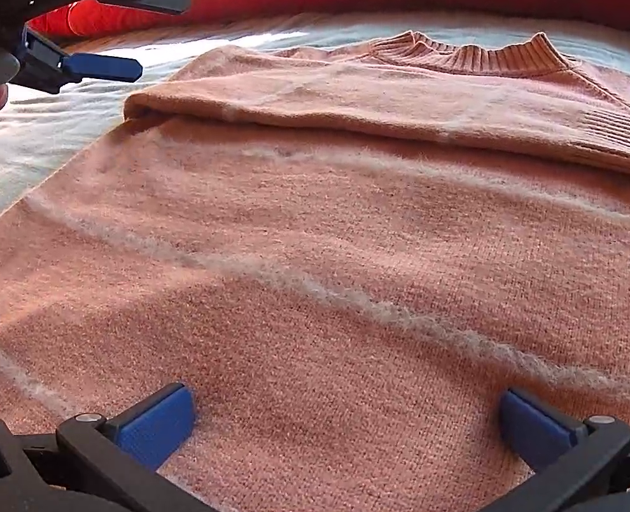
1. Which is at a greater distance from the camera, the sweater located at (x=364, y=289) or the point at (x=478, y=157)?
The point at (x=478, y=157).
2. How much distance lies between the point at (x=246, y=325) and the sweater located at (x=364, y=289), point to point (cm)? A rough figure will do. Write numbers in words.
Four centimetres.
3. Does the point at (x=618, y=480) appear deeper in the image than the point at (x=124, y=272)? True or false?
False.
